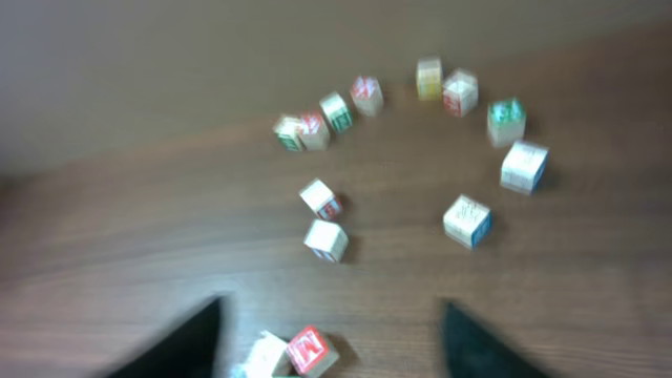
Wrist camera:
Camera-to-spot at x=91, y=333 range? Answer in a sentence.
In camera coordinates, the spot at x=91, y=333 has a depth of 431 millimetres.
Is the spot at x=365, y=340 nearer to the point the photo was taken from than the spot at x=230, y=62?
Yes.
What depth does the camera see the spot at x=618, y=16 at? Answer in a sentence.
Seen from the camera, the spot at x=618, y=16 lies at a depth of 395 millimetres.
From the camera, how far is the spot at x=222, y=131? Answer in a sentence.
The depth of the spot at x=222, y=131 is 584 millimetres.
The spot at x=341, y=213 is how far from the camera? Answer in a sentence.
From the viewpoint of this photo, the spot at x=341, y=213 is 398 millimetres away.
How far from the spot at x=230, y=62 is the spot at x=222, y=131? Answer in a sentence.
Measured in 3D, the distance from the spot at x=222, y=131 to the spot at x=230, y=62 is 132 millimetres.
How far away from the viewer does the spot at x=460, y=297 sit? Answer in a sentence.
In this image, the depth of the spot at x=460, y=297 is roughly 300 millimetres.
